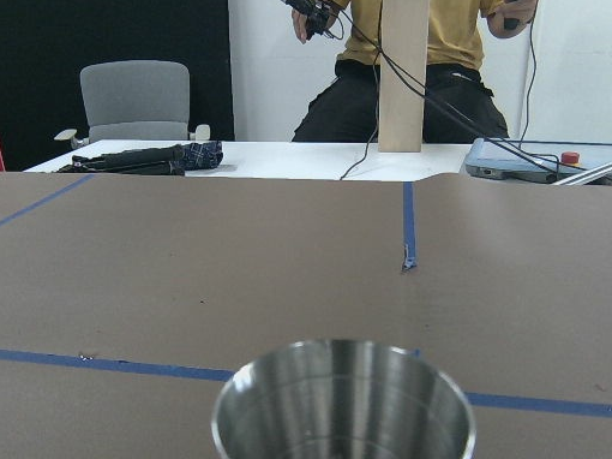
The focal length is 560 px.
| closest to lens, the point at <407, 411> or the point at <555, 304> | point at <407, 411> |
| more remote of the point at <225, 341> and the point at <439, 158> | point at <439, 158> |
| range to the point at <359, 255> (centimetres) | 46.3 |
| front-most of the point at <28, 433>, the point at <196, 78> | point at <28, 433> |
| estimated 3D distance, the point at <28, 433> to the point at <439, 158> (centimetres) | 105.4 |
